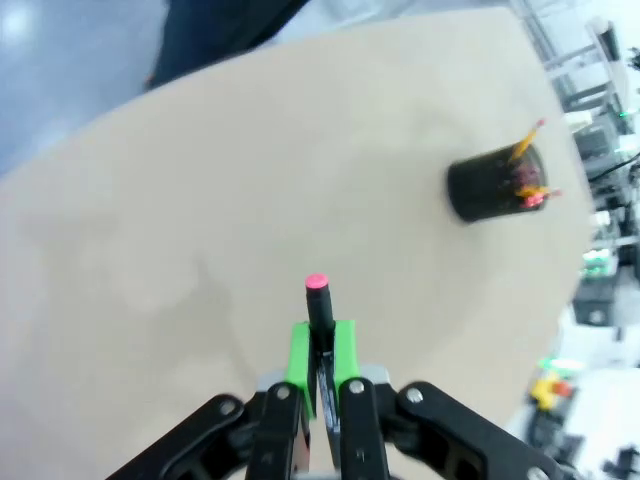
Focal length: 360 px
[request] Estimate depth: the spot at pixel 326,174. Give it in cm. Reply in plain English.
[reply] From the lens, the spot at pixel 326,174 is about 33.1 centimetres away.
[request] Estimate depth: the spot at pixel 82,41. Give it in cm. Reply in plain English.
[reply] From the lens, the spot at pixel 82,41 is about 95.9 centimetres away.
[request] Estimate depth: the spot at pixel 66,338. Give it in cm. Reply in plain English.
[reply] From the lens, the spot at pixel 66,338 is about 20.7 centimetres away.
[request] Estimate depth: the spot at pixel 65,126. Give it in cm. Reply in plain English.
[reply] From the lens, the spot at pixel 65,126 is about 94.3 centimetres away.
